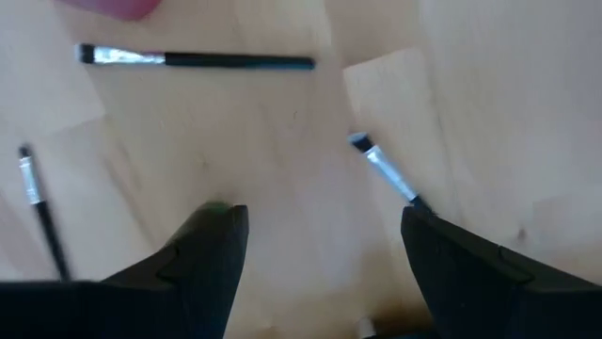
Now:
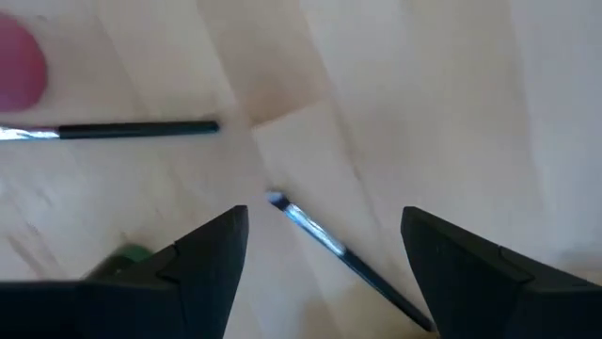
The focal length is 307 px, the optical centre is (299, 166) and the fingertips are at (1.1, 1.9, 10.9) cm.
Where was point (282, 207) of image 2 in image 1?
[363, 149]
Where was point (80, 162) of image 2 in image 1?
[179, 90]
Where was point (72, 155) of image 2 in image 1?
[173, 83]
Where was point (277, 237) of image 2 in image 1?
[354, 180]
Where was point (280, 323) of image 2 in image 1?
[341, 267]
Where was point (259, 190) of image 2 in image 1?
[343, 132]
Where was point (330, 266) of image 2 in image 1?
[399, 211]
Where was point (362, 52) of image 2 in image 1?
out of view
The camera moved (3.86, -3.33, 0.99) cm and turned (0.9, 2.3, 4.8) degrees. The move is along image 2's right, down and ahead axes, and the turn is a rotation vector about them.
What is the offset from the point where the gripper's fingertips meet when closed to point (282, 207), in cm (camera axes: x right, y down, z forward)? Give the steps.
Match in image 1: (363, 149)
Lens distortion: small
Corrected for the turn = (363, 149) rotated by (-0.9, -2.3, -4.8) degrees = (349, 149)
Parallax in x = 349 - 282 = 67 px
Pixels from centre = 349 - 299 = 50 px
Depth = (focal length * move right - pixels from centre * move ahead) / parallax = (307 * 3.86 - 50 * 0.99) / 67 = (1185.02 - 49.5) / 67 = 1135.52 / 67 = 16.9 cm
Right of the camera = (x - centre x) * depth / focal length = (282 - 299) * 16.9 / 307 = -0.9 cm
Down from the camera = (y - centre y) * depth / focal length = (207 - 166) * 16.9 / 307 = 2.3 cm
From the fingertips = (right, down, depth) - fingertips = (-0.9, 2.3, 16.9) - (1.1, 1.9, 10.9) = (-2.0, 0.4, 6.0) cm
Would closing now pinch that exact spot? no
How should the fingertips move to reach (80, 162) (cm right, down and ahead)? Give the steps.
Match in image 1: (179, 90)
Lens distortion: small
Corrected for the turn = (179, 90) rotated by (-0.9, -2.3, -4.8) degrees = (159, 105)
Parallax in x = 159 - 80 = 79 px
Pixels from centre = 159 - 299 = -140 px
Depth = (focal length * move right - pixels from centre * move ahead) / parallax = (307 * 3.86 - (-140) * 0.99) / 79 = (1185.02 - (-138.6)) / 79 = 1323.62 / 79 = 16.8 cm
Right of the camera ~ -12.2 cm
Down from the camera ~ -0.2 cm
From the fingertips = (right, down, depth) - fingertips = (-12.2, -0.2, 16.8) - (1.1, 1.9, 10.9) = (-13.3, -2.1, 5.9) cm
Would closing now pinch that exact spot? no
